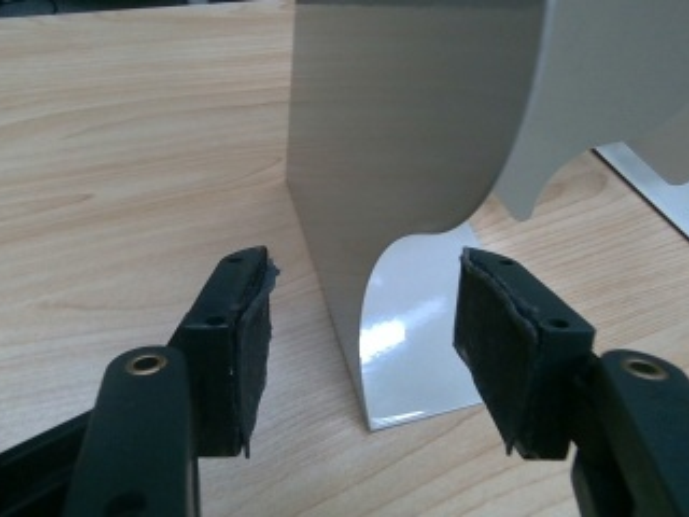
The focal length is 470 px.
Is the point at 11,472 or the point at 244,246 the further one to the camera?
the point at 244,246

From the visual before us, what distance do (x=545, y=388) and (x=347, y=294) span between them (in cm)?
10.6

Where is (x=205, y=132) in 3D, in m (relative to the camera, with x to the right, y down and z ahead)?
(-0.079, -0.071, 0.260)

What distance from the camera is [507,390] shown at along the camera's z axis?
8.4cm

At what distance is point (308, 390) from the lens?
0.182 metres

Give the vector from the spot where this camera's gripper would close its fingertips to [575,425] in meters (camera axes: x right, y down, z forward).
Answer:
(0.033, 0.019, -0.038)

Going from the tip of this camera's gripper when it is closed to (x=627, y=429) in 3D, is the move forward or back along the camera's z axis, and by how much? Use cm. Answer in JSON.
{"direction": "back", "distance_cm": 5.4}

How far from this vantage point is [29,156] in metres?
0.230

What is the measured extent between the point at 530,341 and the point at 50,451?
0.073m

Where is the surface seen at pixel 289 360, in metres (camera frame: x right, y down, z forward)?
(-0.022, 0.041, 0.188)

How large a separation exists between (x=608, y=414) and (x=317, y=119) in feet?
0.489

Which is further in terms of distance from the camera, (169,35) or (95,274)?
(169,35)

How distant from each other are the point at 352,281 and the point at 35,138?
19.2cm

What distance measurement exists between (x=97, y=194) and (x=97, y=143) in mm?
39

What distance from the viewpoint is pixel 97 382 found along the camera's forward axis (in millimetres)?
170

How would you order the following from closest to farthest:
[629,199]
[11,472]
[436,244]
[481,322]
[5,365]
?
[11,472]
[481,322]
[5,365]
[436,244]
[629,199]

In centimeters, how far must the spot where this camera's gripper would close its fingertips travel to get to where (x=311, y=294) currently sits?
9.6

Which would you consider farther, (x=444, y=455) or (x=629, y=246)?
(x=629, y=246)

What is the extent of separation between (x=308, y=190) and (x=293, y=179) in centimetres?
2.4

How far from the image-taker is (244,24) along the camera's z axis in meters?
0.334

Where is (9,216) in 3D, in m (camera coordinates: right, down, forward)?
(-0.155, -0.019, 0.207)

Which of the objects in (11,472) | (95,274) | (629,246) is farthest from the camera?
(629,246)

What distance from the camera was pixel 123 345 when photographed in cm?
18.0

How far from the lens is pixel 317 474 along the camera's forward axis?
164 mm

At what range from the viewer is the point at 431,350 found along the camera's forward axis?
20.1 cm

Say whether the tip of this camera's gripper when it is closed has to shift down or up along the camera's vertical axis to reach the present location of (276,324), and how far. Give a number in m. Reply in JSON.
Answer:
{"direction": "down", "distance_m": 0.020}

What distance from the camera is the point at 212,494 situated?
0.155 m
